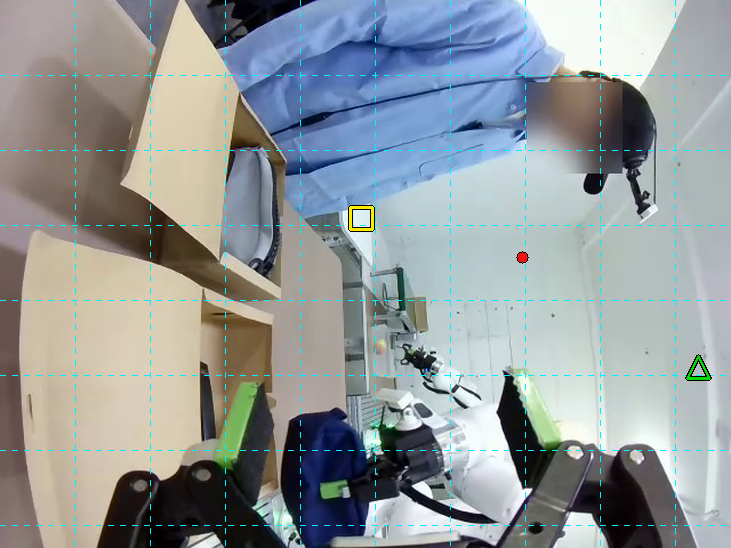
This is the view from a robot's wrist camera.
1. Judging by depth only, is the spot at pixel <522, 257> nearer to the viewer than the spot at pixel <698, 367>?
nope
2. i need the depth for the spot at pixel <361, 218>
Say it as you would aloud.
six feet
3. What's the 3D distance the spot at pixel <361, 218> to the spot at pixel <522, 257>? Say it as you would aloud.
nine feet
